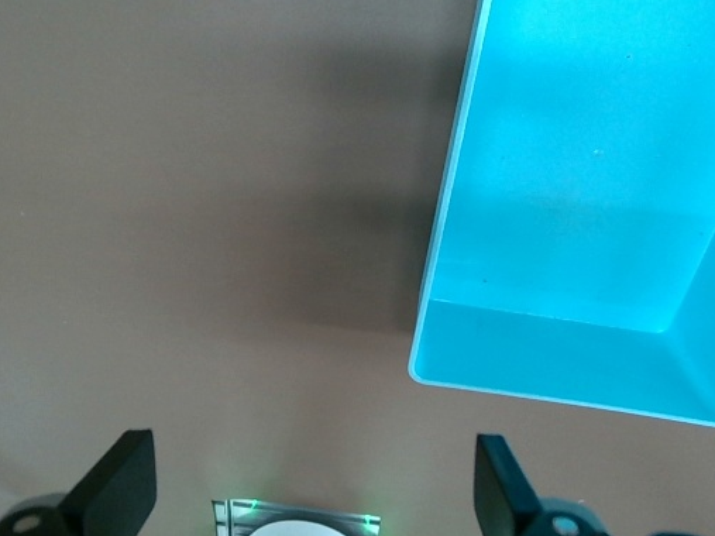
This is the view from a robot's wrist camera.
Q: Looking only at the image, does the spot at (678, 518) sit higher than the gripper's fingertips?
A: no
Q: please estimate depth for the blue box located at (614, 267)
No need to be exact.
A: 0.46 m
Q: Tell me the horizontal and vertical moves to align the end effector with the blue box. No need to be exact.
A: right by 0.23 m, up by 0.01 m
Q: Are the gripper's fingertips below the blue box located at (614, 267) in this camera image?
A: yes
